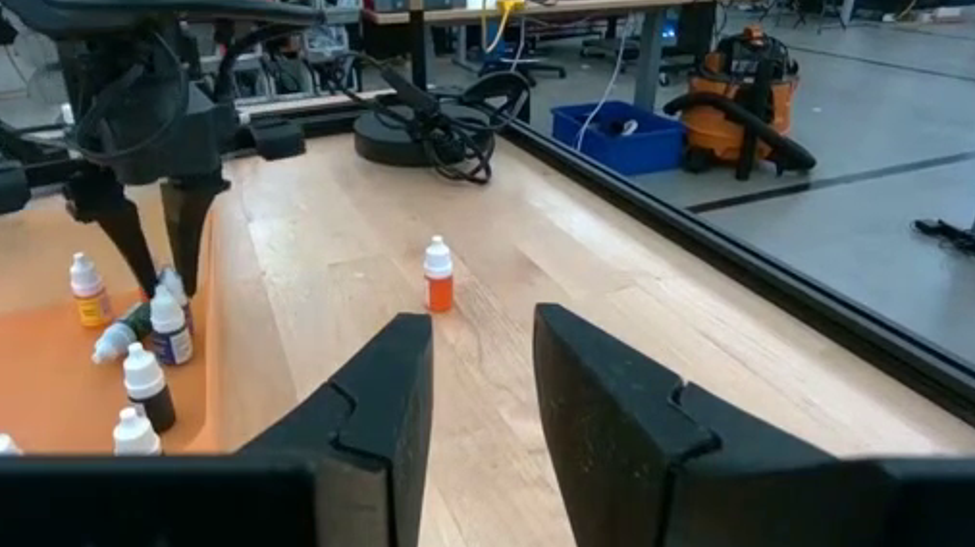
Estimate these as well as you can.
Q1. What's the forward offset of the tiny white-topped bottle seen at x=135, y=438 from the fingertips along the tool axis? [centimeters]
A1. It's 10.7 centimeters.

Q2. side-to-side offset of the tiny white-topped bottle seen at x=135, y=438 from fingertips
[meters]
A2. Close to 0.127 meters to the left.

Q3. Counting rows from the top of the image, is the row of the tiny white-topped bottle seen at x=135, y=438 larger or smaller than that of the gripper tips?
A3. The row number is larger for the tiny white-topped bottle seen at x=135, y=438.

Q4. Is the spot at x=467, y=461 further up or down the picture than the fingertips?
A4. The spot at x=467, y=461 is further down in the picture.

